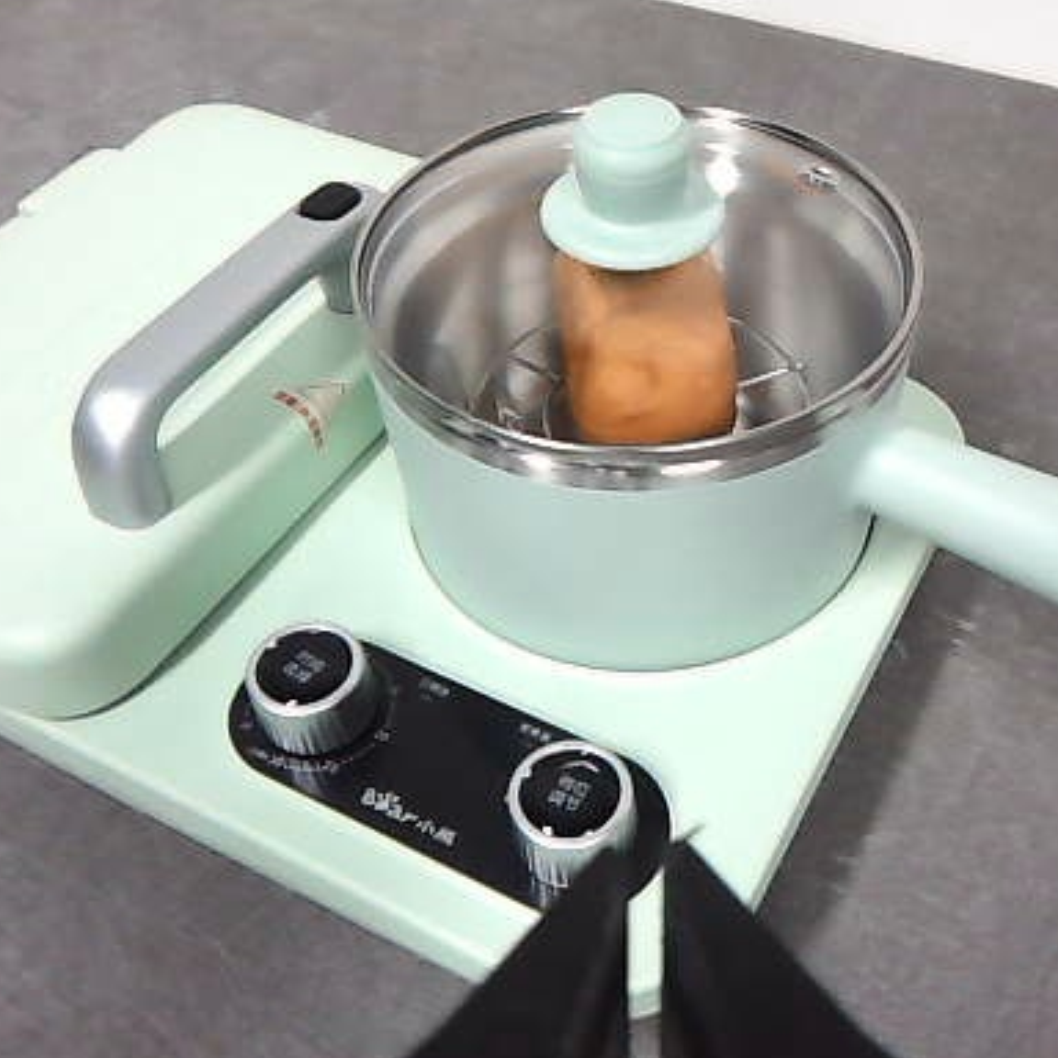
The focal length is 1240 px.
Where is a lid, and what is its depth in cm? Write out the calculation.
Location: (632, 208)
Edges: (630, 95), (630, 268)
Size in pixels = 268 − 95 = 173 px
True size ≈ 4.3 cm
Distance from the camera = focal length × true size ÷ size in pixels = 1240 × 4.3 ÷ 173 = 30.8 cm
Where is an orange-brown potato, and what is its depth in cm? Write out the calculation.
Location: (651, 359)
Edges: (563, 348), (734, 348)
Size in pixels = 734 − 563 = 171 px
True size ≈ 4.9 cm
Distance from the camera = focal length × true size ÷ size in pixels = 1240 × 4.9 ÷ 171 = 35.5 cm
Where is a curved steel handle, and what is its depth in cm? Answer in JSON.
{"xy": [136, 387], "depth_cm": 34.6}
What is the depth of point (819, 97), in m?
0.676
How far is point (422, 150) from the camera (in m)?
0.650
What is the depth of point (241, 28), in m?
0.734
